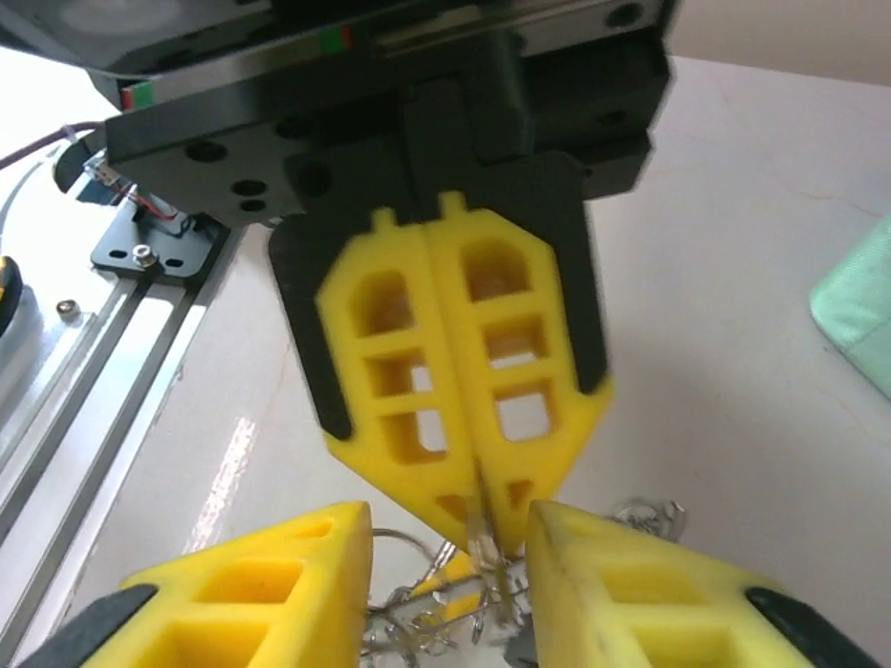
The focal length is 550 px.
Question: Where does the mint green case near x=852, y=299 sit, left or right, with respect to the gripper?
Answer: right

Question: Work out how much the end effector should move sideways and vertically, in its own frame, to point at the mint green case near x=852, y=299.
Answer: 0.234 m right; 0.051 m down

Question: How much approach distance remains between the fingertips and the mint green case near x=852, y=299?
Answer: about 0.223 m

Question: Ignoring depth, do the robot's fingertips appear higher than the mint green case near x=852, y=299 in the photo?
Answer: no

